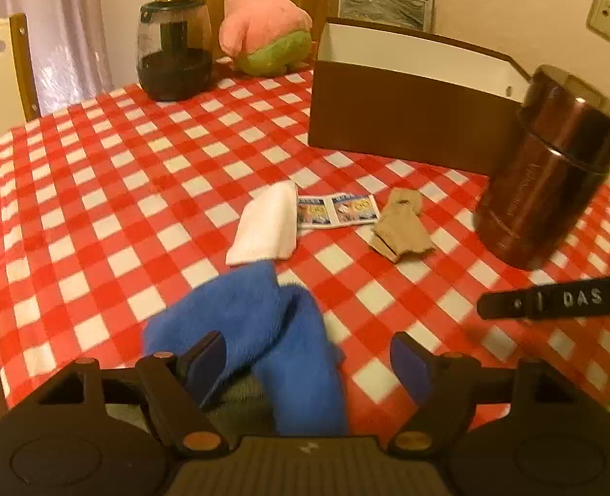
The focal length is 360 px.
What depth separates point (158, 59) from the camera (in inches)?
18.62

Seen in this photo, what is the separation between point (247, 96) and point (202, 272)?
34.1 centimetres

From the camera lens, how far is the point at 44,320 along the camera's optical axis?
0.259m

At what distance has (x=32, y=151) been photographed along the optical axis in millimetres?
417

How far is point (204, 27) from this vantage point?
471 millimetres

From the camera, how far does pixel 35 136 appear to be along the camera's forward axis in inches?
17.35

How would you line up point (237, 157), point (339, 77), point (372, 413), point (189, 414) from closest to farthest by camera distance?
point (189, 414)
point (372, 413)
point (339, 77)
point (237, 157)

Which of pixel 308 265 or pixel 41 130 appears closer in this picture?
pixel 308 265

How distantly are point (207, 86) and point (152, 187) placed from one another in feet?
0.866

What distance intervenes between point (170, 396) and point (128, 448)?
23mm

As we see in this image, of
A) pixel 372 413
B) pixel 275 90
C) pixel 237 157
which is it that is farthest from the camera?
pixel 275 90

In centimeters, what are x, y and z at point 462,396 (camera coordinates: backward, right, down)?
(-7.5, 3.7, 3.5)

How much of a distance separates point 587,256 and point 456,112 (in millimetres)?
257

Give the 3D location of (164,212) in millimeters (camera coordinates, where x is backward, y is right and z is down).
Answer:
(-361, -148, -37)

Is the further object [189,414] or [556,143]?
[556,143]

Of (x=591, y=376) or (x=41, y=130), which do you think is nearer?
(x=591, y=376)

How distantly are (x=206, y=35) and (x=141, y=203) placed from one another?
1.023 ft

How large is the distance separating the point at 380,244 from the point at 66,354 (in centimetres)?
30.5

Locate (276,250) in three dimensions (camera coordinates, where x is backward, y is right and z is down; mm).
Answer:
(-324, -26, 2)

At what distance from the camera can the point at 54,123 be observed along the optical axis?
1.533ft

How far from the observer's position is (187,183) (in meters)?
0.393

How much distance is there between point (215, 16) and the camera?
56.3 centimetres

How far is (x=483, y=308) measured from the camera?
22.7 centimetres
